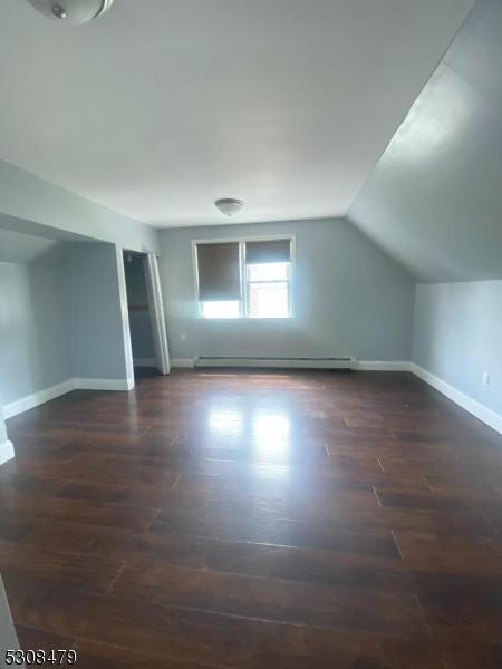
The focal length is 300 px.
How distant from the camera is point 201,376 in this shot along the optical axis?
4562mm

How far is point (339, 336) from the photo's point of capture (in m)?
4.66

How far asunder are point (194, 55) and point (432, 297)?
12.3 ft

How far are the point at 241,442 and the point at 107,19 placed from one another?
8.41 ft

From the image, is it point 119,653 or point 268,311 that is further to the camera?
point 268,311

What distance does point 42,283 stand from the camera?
3.68 metres

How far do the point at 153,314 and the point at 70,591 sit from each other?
3.71 m

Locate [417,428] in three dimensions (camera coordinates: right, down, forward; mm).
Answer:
(1510, 853, 2705)

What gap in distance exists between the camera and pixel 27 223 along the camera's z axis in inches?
102

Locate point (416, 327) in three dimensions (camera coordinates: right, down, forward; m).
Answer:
(2.41, -0.11, 4.36)

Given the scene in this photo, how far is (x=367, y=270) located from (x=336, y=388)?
6.16 ft

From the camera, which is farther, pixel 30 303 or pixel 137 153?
pixel 30 303

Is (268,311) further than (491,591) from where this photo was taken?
Yes

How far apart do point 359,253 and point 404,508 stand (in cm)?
359

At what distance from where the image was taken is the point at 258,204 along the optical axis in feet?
11.6

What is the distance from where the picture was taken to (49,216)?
2.69 meters

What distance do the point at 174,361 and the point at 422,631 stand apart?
15.0 feet

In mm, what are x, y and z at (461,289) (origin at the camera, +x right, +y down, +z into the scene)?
(2266, -487, 3221)

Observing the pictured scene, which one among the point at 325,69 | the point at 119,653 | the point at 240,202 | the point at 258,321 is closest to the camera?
the point at 119,653

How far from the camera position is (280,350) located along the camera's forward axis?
15.9ft

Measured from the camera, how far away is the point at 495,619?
114cm

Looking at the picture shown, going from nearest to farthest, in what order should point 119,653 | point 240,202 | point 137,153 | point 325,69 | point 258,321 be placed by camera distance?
point 119,653, point 325,69, point 137,153, point 240,202, point 258,321

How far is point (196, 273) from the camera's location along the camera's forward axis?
4945 millimetres
